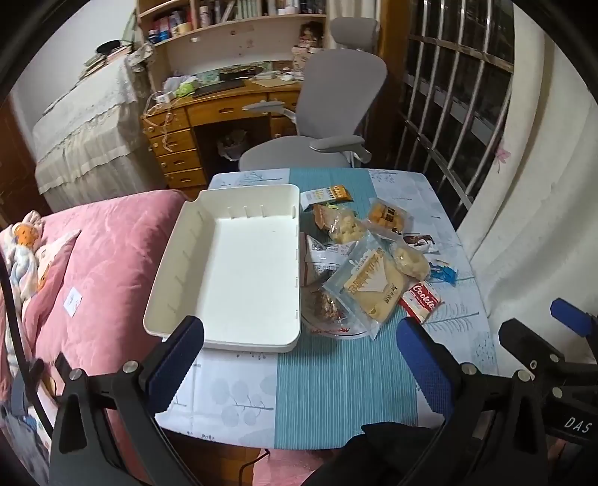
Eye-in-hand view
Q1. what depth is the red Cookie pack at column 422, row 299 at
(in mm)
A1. 383

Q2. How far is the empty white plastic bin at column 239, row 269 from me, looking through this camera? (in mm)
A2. 449

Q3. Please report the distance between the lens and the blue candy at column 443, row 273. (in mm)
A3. 411

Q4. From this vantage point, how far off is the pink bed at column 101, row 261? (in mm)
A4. 623

